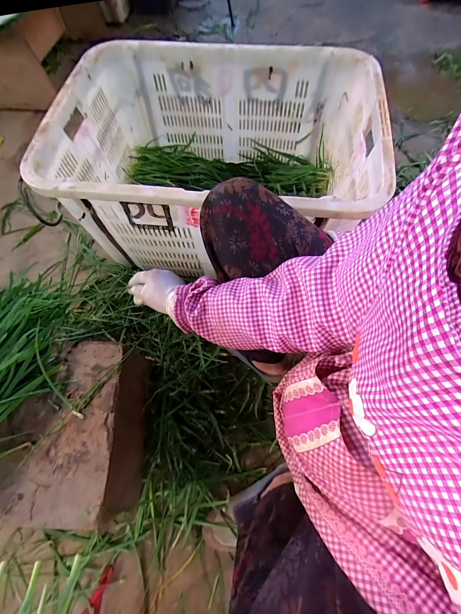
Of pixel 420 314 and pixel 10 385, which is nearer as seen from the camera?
pixel 420 314

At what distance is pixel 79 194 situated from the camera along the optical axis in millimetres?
476

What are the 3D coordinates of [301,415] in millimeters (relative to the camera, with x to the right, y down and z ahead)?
(86, 132, 331)

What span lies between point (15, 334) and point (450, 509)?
2.079 ft

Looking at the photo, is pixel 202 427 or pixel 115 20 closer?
pixel 202 427

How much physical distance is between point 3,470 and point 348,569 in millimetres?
521

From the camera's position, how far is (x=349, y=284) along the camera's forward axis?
11.19 inches

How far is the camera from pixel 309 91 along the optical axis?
77.7 cm

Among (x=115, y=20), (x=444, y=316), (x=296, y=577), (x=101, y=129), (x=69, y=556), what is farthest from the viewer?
(x=115, y=20)

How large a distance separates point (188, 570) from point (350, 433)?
53.0 centimetres

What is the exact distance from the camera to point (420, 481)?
0.586 feet

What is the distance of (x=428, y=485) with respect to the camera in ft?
0.57

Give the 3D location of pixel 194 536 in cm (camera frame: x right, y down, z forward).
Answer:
(-7.6, 47.9, 57.0)

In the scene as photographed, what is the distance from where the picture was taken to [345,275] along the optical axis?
29.4 centimetres

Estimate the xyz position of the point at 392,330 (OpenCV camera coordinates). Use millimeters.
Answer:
(110, 16, 185)

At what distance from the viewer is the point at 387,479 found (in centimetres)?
20.5

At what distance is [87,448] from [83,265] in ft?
1.80

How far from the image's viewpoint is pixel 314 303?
319 mm

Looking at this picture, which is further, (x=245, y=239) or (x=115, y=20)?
(x=115, y=20)

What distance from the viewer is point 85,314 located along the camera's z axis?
0.75m

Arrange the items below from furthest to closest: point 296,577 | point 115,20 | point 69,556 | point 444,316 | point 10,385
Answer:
point 115,20, point 69,556, point 10,385, point 296,577, point 444,316

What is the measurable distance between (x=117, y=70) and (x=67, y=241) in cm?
48.0

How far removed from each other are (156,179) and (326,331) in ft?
2.25
